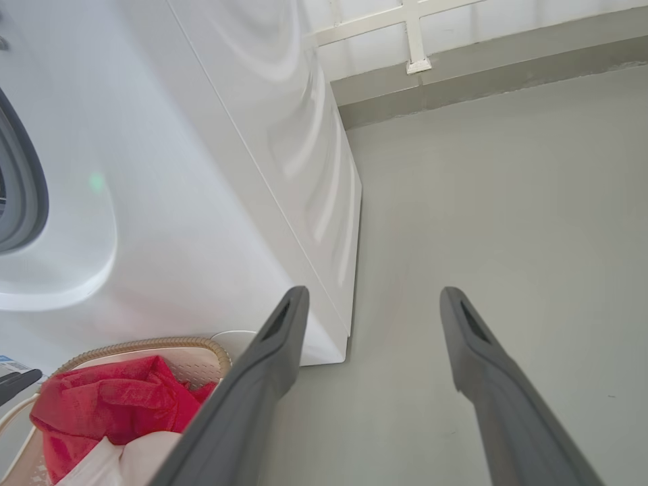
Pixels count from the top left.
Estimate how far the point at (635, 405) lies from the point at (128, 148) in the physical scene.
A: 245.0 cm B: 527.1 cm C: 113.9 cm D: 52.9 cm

D

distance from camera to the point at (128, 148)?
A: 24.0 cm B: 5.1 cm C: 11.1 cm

A

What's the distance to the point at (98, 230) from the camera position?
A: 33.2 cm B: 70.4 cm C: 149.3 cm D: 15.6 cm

A

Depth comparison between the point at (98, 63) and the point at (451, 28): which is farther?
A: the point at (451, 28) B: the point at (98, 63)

A

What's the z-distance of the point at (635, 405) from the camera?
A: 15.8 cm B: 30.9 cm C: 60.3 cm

B

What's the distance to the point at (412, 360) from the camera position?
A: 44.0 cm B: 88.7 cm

A

